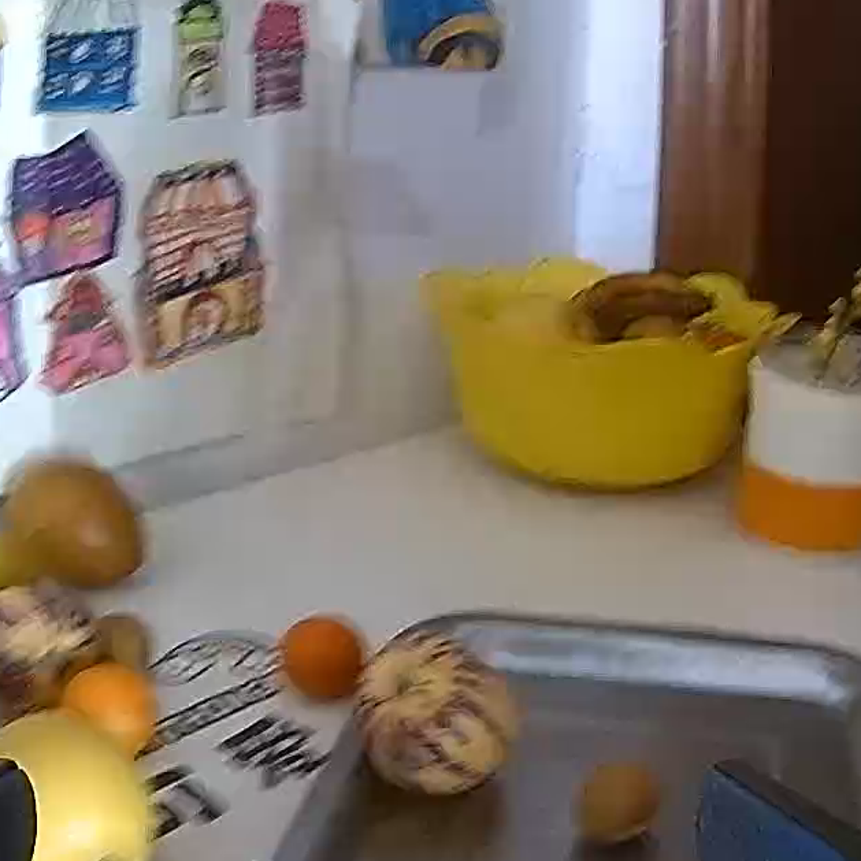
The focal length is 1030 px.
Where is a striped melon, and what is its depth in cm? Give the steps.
Position in the image: (440, 709)
Edges: (368, 661), (494, 776)
Apparent span = sqrt((494 - 368)^2 + (776 - 661)^2) = 171 px
Real span: about 5.3 cm
Distance from the camera = focal length * real span / apparent span = 1030 * 5.3 / 171 = 31.9 cm
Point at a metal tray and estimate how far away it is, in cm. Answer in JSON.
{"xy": [793, 675], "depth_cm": 36.1}
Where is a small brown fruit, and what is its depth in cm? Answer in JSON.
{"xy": [618, 801], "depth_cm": 28.6}
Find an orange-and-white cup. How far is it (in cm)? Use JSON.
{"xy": [820, 456], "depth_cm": 44.3}
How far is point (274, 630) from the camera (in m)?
0.414
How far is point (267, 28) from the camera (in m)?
0.466
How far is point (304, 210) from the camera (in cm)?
51.8
